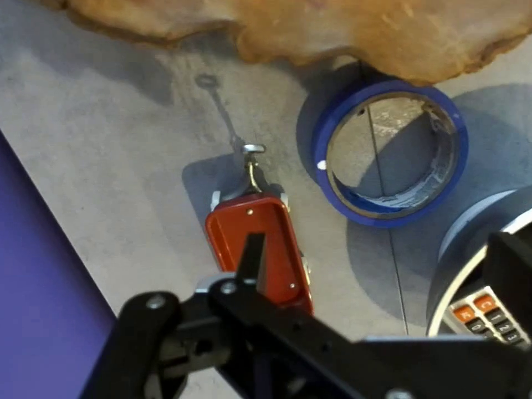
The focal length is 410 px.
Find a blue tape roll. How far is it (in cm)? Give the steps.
Position in the image: (384, 212)
Opposite edges: (313, 137), (462, 170)
Size in pixels = sqrt((462 - 313)^2 + (170 - 137)^2) = 153 px
Real size: about 9.7 cm
Distance = focal length * real size / size in pixels = 410 * 9.7 / 153 = 26.0 cm
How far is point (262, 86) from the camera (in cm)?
25.0
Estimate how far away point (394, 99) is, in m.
0.258
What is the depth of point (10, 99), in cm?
24.6
